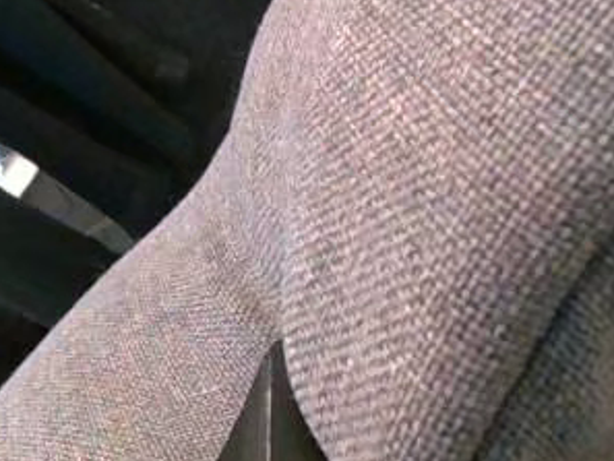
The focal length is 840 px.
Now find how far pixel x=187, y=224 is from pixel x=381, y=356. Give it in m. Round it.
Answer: 0.09 meters
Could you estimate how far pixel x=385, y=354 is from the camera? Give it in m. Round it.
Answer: 0.07 meters
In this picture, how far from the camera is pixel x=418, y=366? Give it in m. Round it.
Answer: 0.06 meters
